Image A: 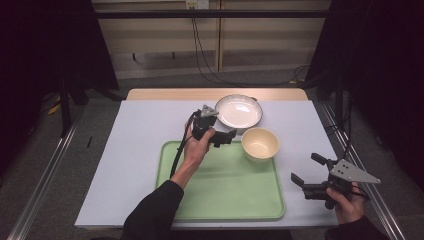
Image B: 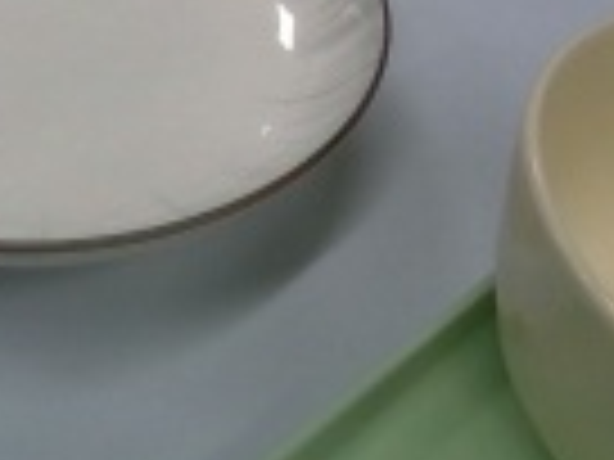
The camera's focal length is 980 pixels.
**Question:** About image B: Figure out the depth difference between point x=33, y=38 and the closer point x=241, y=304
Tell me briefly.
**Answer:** Subtracting the depth of point x=241, y=304 from that of point x=33, y=38 gives 1.4 in.

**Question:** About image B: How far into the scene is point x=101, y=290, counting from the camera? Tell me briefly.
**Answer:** The estimated depth of point x=101, y=290 from the camera is 8.4 in.

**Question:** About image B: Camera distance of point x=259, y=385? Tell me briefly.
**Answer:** The z-distance from the camera to point x=259, y=385 is 8.2 in.

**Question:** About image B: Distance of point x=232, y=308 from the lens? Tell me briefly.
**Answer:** In camera coordinates, point x=232, y=308 has a depth of 8.6 in.

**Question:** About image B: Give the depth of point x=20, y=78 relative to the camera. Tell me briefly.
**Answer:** The camera is separated from point x=20, y=78 by 9.6 in.

